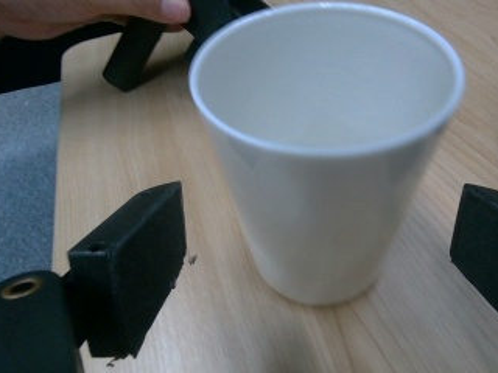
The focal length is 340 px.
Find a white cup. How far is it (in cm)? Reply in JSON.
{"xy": [327, 81], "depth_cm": 12.9}
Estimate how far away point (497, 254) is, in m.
0.08
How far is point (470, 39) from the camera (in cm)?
28.7
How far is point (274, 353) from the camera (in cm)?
14.0
